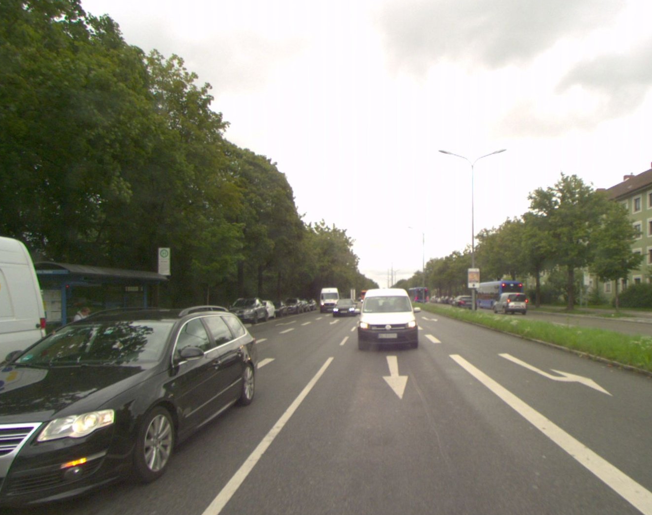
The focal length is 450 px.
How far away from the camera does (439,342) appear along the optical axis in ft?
49.7

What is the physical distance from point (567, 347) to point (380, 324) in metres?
5.01

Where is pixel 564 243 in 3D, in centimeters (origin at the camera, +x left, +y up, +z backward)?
(-2096, 129, -3662)

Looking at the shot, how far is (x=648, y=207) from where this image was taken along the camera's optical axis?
43.1 m

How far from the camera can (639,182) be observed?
48.7 meters

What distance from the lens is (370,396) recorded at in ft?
23.7

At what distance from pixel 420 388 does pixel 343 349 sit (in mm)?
6228

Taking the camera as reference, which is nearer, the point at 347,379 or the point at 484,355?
the point at 347,379

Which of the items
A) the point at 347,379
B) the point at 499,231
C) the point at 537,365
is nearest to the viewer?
the point at 347,379

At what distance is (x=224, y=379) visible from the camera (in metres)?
5.65

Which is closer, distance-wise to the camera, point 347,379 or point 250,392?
point 250,392

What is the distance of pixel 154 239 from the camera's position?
22540 mm

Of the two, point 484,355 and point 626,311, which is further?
point 626,311

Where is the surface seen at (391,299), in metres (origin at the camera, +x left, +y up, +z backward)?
(-2.14, -1.31, -13.77)

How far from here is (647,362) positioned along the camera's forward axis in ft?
24.6

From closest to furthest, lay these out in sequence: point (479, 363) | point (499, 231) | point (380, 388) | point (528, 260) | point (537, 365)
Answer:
point (380, 388), point (537, 365), point (479, 363), point (528, 260), point (499, 231)

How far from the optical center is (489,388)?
7.57 m

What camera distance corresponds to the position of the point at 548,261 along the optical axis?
4453 cm

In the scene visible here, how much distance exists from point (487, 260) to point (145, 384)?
196 ft

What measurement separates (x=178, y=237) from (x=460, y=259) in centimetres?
6203

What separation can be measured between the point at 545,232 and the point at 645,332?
23343 mm

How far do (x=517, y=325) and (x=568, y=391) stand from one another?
29.5 ft

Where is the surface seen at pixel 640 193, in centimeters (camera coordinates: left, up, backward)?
(-3411, 697, -4466)
